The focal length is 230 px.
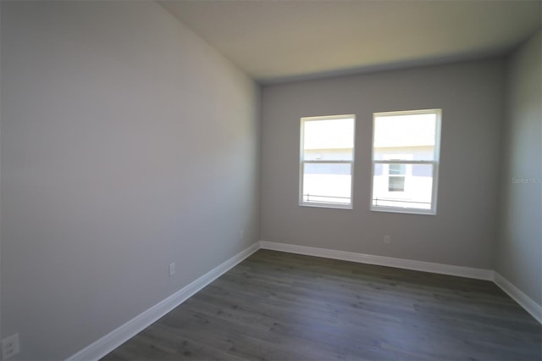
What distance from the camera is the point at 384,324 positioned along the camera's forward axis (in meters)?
2.08

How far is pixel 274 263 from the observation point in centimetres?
344

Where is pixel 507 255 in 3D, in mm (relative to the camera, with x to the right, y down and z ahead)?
(2795, 885, 2727)

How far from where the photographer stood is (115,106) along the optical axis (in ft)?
5.73

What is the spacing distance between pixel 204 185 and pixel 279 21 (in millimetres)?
1871

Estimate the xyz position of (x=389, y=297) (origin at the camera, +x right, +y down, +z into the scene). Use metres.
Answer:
(1.31, 1.29, 2.54)

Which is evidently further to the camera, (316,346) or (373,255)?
(373,255)

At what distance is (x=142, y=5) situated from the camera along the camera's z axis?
1912mm

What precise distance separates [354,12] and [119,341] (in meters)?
3.41

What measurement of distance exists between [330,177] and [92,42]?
10.7 ft

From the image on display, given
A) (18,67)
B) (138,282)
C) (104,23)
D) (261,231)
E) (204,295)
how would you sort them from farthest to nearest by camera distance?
(261,231) > (204,295) > (138,282) > (104,23) > (18,67)

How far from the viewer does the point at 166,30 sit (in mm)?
2139

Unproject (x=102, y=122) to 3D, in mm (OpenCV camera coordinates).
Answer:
(-1209, -417, 1661)

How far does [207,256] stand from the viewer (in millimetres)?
2797

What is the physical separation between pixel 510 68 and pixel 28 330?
196 inches

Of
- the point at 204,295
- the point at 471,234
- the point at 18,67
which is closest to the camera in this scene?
the point at 18,67

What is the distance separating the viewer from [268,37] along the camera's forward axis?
2.51 meters

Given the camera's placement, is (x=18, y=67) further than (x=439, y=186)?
No

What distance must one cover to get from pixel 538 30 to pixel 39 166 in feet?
14.3

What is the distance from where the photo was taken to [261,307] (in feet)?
7.66

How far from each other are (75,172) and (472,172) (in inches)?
165

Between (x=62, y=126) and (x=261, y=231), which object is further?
(x=261, y=231)

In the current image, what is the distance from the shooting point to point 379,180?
11.5 ft
